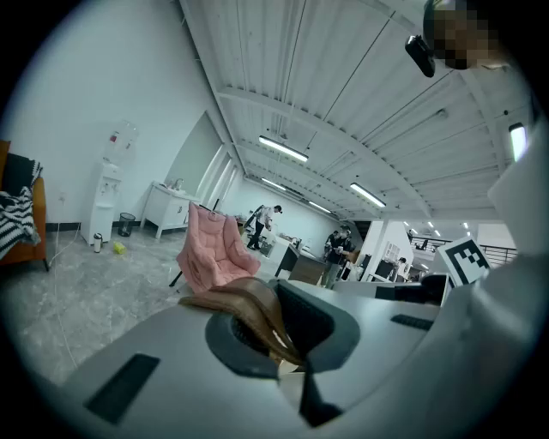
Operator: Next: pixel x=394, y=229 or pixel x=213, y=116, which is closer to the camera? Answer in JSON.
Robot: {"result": "pixel x=213, y=116"}
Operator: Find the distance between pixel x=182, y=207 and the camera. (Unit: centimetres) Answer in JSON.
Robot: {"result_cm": 205}
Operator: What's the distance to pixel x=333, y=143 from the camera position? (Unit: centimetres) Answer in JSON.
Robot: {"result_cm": 223}
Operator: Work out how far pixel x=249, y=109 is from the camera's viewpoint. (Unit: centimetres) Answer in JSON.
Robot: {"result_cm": 218}
